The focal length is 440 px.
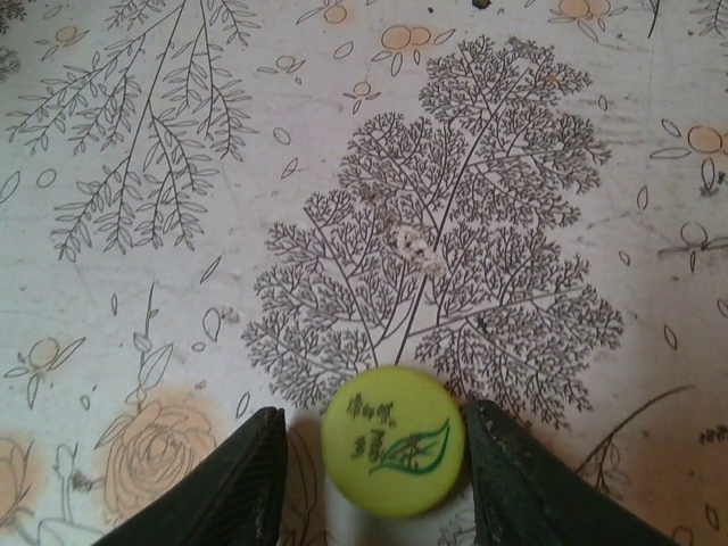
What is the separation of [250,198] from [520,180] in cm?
7.5

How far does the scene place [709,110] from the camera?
127 millimetres

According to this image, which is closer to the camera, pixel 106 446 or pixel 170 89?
pixel 106 446

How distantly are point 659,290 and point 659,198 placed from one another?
0.027 metres

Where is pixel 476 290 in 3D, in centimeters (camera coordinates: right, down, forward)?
(2.7, 0.3, 11.0)

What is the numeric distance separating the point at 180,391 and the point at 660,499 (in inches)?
4.25

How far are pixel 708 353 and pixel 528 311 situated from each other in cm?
4.1

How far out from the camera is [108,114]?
0.140 m

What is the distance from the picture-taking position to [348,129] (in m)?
0.132

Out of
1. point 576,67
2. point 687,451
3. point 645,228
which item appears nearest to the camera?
point 687,451

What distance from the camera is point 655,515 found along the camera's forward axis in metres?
0.090

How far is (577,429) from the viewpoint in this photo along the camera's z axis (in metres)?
0.097

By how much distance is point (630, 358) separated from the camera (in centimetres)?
10.2

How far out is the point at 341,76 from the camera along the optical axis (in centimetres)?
14.0

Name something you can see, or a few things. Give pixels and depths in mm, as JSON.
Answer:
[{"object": "green cap", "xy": [393, 439], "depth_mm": 87}]

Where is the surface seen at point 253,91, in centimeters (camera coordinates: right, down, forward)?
(-3.6, -5.9, 14.0)

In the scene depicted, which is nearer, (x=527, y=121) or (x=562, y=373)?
(x=562, y=373)

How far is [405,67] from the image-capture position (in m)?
0.140
